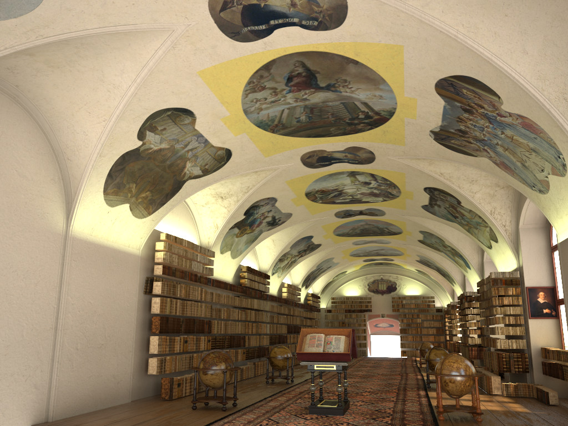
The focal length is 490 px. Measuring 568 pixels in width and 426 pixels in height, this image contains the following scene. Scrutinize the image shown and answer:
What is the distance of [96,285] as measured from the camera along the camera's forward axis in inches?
480

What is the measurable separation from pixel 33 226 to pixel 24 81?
292cm

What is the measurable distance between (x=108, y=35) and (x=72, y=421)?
25.8 ft

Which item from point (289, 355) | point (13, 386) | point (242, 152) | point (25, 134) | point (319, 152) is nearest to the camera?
point (13, 386)

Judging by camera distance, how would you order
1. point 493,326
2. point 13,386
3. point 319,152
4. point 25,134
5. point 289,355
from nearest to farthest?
point 13,386, point 25,134, point 319,152, point 289,355, point 493,326

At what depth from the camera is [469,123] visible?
1131 centimetres

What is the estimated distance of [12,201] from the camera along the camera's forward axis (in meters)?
9.82

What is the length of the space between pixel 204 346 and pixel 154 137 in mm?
8259

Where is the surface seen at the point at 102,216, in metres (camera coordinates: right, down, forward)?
(-4.53, -0.16, 12.30)

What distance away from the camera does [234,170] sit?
50.5 ft

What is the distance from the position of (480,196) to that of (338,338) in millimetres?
7631

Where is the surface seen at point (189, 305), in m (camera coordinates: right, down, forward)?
(-3.09, 2.70, 16.08)

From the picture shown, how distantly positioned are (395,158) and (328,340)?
6.70 metres

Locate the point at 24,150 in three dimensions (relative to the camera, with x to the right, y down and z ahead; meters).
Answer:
(-5.38, -1.50, 10.19)

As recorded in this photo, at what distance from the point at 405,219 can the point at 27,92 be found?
58.3 feet

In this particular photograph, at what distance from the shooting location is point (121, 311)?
13217 millimetres

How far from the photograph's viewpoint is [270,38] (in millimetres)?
9617

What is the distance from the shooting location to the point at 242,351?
21.0 m

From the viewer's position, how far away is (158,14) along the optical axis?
8504 millimetres

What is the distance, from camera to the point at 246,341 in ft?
70.6

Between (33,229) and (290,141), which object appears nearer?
(33,229)

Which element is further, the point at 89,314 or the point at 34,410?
the point at 89,314

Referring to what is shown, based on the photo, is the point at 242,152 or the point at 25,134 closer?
the point at 25,134
